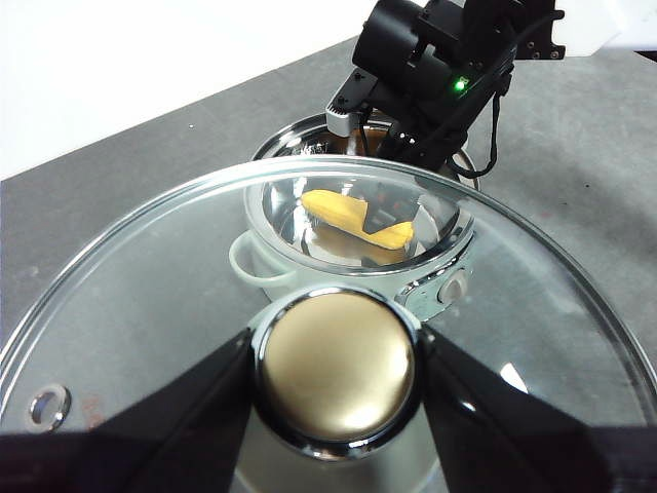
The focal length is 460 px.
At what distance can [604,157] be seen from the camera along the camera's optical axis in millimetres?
684

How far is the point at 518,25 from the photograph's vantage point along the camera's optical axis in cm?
32.1

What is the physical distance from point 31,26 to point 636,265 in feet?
2.630

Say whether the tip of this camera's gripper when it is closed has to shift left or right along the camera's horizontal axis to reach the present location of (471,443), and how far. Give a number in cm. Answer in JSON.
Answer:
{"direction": "right", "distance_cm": 2.6}

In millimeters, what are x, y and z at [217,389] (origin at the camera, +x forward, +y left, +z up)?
(94, 24, -29)

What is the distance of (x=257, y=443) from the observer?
12.0 centimetres

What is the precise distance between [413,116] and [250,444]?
1.077ft

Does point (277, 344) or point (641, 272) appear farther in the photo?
point (641, 272)

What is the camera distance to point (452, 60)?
1.156ft

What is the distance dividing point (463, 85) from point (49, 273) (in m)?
0.523

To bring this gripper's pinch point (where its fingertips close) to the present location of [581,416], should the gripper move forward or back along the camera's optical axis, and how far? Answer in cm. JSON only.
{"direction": "forward", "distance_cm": 6.2}

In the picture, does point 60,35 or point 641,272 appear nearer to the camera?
point 641,272

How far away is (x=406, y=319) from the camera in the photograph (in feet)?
0.386

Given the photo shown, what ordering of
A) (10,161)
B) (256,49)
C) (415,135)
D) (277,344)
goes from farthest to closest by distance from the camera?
(256,49), (10,161), (415,135), (277,344)

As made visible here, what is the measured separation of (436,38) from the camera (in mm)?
346

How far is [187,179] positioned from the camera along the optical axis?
678mm

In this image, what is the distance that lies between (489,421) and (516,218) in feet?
0.493

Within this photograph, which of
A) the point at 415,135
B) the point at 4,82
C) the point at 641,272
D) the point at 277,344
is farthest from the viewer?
the point at 4,82

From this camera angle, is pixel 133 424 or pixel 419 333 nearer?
pixel 133 424

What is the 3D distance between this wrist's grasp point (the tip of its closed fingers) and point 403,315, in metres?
0.024

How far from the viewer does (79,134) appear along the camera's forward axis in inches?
27.91

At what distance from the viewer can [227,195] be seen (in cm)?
23.4

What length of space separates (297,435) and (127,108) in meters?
0.753

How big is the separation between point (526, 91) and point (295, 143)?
487 millimetres

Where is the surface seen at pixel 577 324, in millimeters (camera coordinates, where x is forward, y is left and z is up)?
(202, -104, -33)

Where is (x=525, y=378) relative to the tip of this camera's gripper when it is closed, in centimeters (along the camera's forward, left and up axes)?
(9.6, -9.2, -3.7)

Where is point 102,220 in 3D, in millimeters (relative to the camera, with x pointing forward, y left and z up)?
(630, 315, 36)
